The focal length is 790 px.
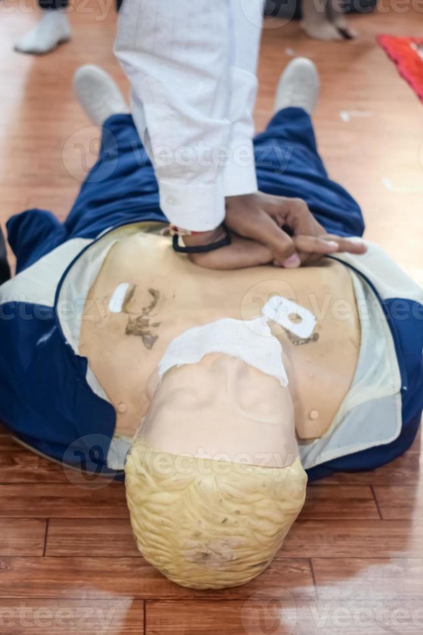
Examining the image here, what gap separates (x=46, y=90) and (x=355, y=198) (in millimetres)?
1196

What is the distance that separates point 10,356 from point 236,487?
0.59 metres

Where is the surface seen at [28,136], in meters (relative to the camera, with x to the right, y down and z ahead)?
(-0.57, -0.57, 2.47)

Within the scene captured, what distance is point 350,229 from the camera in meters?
1.72

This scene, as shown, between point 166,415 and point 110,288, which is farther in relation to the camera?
point 110,288

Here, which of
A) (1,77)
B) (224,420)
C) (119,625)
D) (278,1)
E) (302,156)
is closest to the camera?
(224,420)

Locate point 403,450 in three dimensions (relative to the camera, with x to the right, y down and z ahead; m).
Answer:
(0.35, 0.24, 1.44)

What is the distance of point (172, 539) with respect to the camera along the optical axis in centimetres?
102

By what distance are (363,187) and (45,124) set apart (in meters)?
1.04

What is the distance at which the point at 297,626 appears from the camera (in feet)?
3.98

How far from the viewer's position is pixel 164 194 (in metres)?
1.27

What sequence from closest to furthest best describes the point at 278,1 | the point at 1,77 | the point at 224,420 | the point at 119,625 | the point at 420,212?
1. the point at 224,420
2. the point at 119,625
3. the point at 420,212
4. the point at 1,77
5. the point at 278,1

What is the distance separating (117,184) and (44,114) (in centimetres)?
100

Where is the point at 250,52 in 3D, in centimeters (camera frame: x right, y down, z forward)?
(6, -44, 132)

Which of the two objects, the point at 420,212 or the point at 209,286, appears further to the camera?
the point at 420,212

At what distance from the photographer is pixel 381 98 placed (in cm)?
287

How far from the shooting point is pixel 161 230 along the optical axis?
1520mm

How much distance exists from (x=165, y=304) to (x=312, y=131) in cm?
84

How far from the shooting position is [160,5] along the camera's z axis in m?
1.11

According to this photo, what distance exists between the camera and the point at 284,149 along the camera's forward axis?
1.90 meters

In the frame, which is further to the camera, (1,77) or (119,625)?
(1,77)

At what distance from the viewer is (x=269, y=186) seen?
172cm

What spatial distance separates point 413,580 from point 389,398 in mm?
298
